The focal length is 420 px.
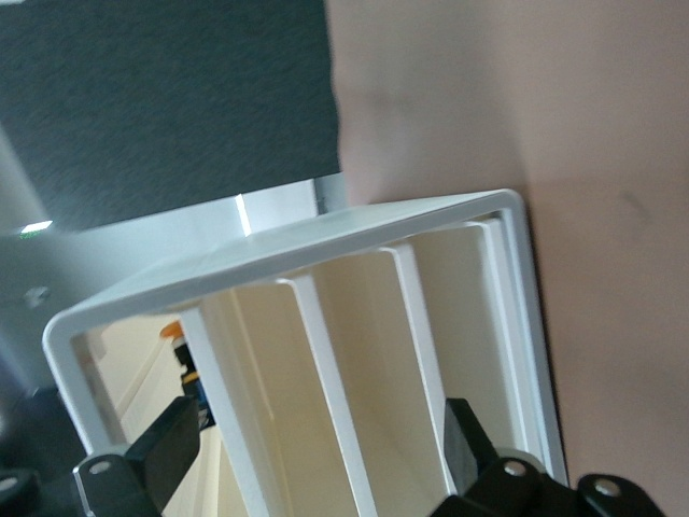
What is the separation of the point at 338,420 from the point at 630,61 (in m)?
0.246

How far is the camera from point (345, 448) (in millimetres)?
269

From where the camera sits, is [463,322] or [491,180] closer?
[491,180]

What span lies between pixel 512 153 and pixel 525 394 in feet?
0.564

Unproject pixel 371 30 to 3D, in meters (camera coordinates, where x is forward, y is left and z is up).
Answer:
(0.441, -0.026, 0.247)

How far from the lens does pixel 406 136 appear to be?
0.429 m

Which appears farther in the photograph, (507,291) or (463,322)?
(463,322)

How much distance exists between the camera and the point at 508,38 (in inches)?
10.07

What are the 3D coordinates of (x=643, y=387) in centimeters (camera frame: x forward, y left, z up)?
(22.7, -16.2, -6.8)

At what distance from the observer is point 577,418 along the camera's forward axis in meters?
0.285

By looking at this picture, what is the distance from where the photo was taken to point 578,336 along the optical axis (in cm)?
26.5

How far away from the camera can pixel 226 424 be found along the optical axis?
0.246 m

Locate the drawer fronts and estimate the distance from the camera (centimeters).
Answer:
[324, 355], 25.6 centimeters

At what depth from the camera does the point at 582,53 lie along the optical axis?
21.0 cm

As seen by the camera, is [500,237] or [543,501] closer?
[543,501]

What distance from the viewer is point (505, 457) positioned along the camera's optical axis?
0.114 m

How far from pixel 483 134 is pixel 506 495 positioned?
0.862 feet

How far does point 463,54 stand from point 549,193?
12.6 cm
